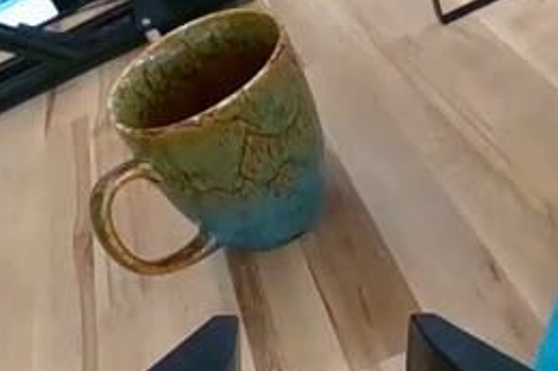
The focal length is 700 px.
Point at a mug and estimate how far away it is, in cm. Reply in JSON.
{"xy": [207, 157], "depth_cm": 33.7}
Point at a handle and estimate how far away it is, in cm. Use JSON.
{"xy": [131, 170], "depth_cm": 34.1}
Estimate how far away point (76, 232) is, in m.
0.501
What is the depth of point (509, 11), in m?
0.492
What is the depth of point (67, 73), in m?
0.689
